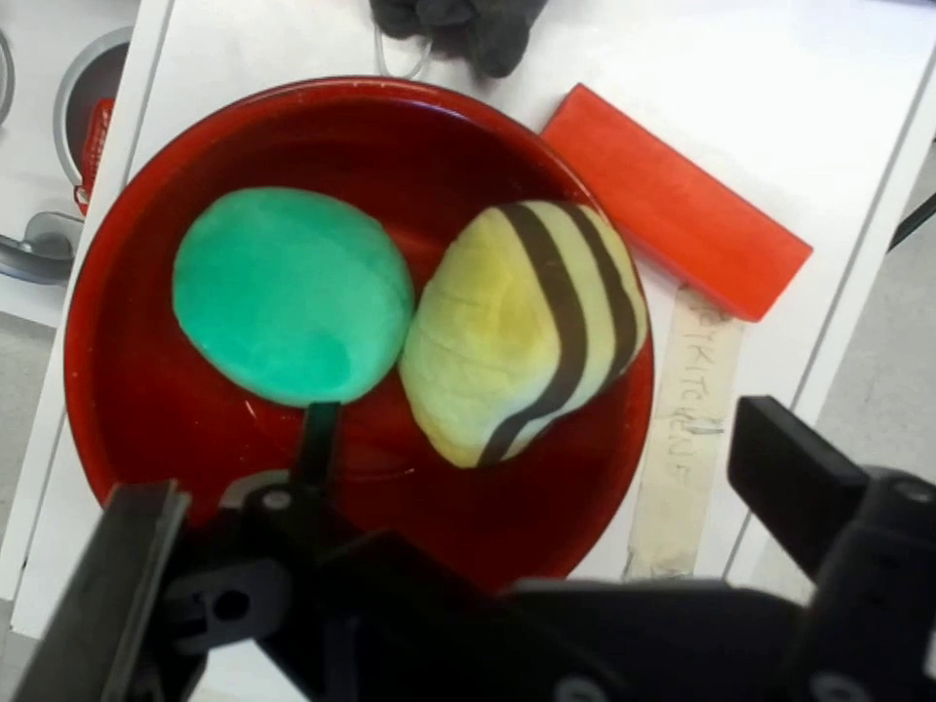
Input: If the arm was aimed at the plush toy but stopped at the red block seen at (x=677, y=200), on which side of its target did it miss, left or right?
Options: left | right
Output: right
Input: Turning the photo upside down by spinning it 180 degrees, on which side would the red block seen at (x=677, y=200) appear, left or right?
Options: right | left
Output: left
